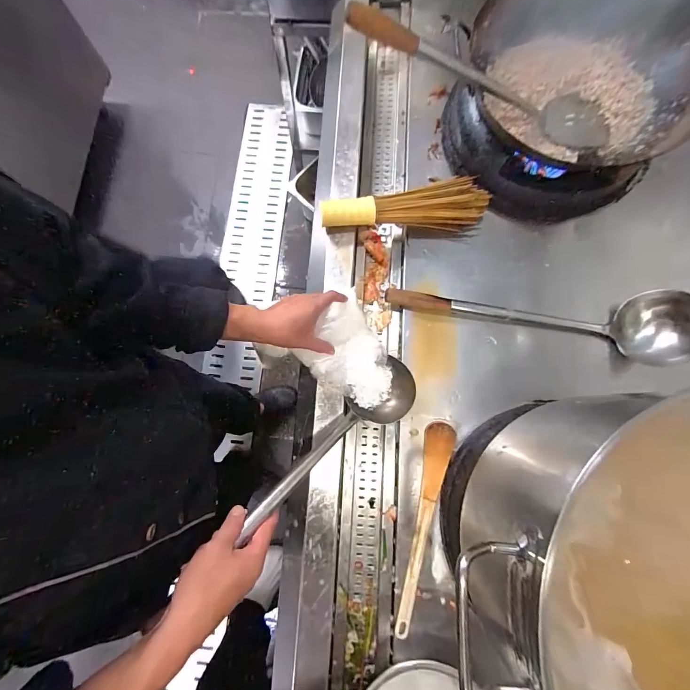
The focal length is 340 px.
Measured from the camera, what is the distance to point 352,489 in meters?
0.615

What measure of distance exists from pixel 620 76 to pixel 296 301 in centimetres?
72.1

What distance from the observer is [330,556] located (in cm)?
54.1

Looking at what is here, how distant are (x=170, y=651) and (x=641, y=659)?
1.341 ft

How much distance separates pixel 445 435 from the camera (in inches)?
24.15

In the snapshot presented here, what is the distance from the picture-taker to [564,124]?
629 mm

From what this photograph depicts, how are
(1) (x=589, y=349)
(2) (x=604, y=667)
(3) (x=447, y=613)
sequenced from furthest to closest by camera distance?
(1) (x=589, y=349), (3) (x=447, y=613), (2) (x=604, y=667)

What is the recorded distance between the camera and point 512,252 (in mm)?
684

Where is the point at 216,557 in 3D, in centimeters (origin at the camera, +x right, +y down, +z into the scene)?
(-12.9, 21.1, 33.9)

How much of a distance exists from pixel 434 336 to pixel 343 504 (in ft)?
1.128

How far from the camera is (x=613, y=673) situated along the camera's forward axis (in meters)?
0.315

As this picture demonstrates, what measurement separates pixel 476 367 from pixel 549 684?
420mm

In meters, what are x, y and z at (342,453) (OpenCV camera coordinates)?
(-0.007, 0.191, 0.610)

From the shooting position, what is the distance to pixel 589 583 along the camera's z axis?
1.098 ft

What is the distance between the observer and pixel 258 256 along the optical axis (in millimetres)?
1444

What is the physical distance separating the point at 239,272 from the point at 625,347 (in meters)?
1.296

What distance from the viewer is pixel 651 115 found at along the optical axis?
0.610 metres

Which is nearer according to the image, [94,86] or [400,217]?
[400,217]

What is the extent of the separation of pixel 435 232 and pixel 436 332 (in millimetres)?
204

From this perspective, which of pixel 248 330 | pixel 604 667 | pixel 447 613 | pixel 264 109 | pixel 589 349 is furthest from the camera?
pixel 264 109

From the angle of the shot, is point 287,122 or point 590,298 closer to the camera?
point 590,298

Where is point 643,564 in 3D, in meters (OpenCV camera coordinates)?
(0.278, 0.204, 0.339)
